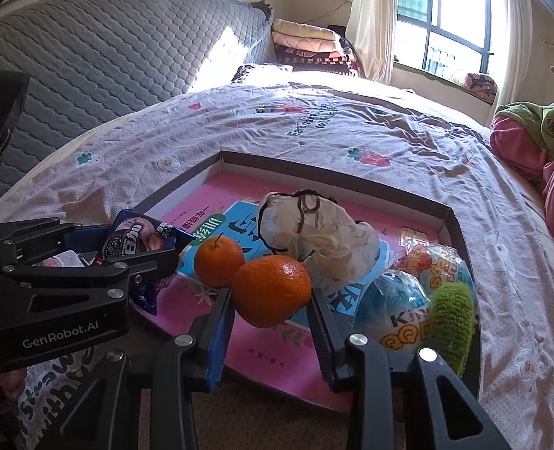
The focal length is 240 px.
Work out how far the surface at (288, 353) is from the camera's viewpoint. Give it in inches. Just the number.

5.2

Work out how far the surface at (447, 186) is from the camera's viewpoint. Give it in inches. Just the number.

12.5

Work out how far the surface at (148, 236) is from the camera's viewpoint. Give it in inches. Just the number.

5.5

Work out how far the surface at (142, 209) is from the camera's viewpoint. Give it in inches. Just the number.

8.4

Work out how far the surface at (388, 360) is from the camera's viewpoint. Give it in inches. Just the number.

2.4

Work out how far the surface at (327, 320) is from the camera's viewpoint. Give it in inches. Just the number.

3.4

